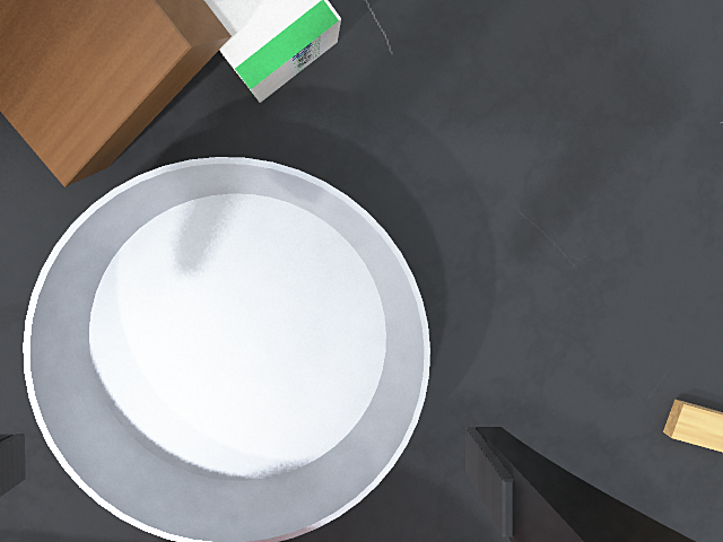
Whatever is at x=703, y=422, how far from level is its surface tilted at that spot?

Approximately 0°.

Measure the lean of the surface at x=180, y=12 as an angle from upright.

Approximately 31°.

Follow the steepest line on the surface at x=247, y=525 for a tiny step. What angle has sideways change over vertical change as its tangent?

Approximately 16°.

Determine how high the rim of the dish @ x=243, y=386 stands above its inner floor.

Approximately 26 mm.

